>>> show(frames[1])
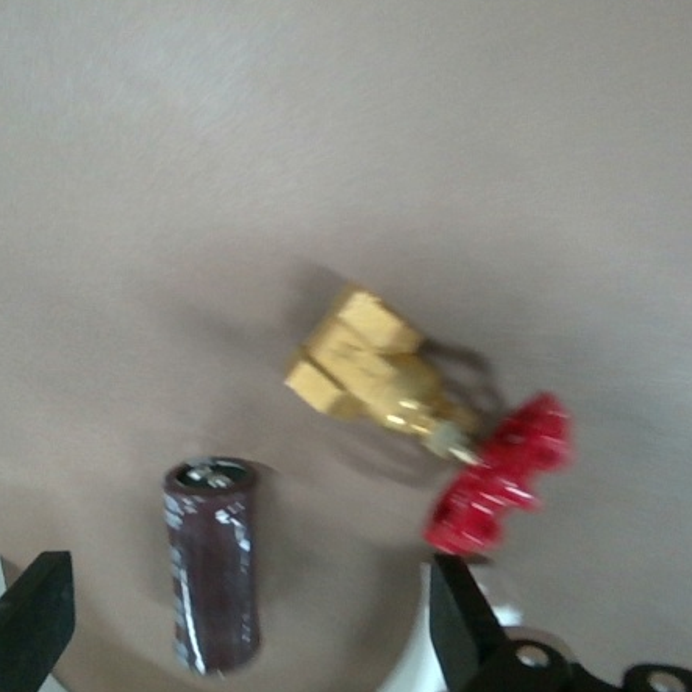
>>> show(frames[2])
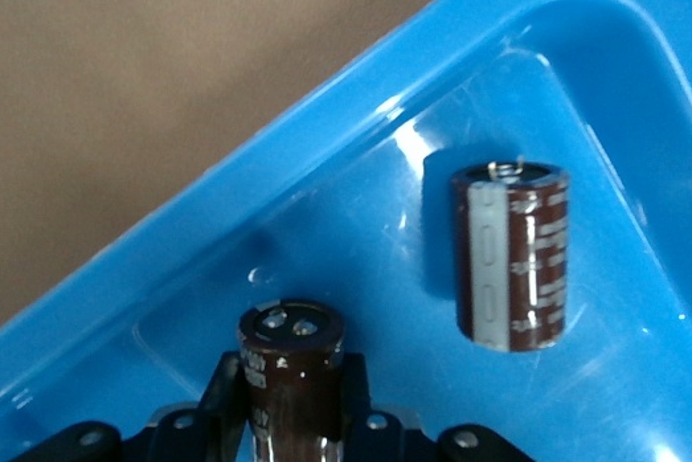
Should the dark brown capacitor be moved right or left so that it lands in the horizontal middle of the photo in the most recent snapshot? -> left
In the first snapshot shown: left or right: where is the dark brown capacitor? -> left
